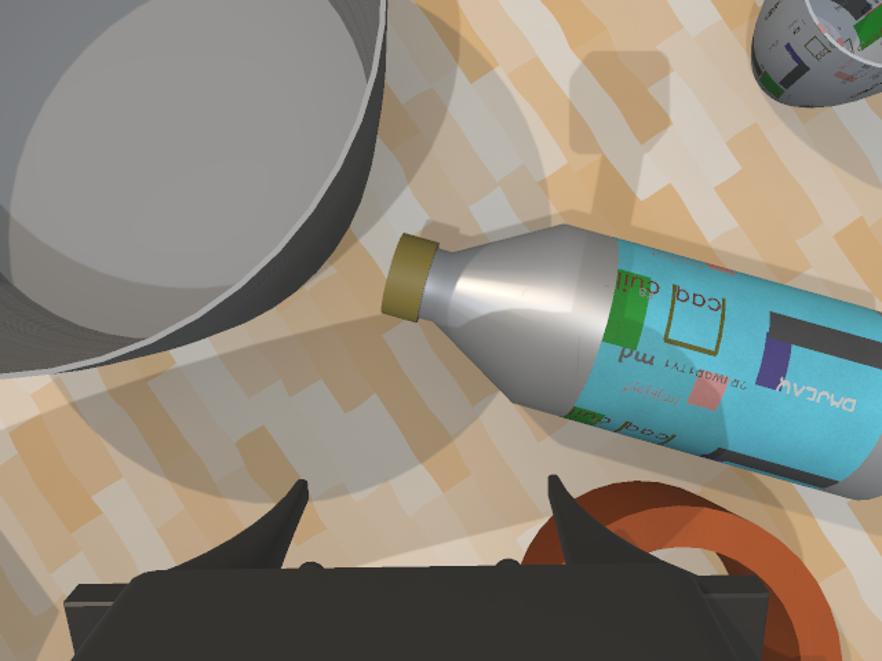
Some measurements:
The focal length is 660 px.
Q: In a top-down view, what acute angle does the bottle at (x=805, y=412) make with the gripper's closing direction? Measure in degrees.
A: 17°.
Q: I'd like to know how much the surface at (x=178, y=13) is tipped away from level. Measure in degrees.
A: 0°.
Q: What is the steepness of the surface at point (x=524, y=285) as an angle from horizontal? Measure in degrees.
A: 31°.
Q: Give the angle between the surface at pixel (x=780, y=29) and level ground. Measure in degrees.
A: 86°.
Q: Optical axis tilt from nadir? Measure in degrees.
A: 3°.
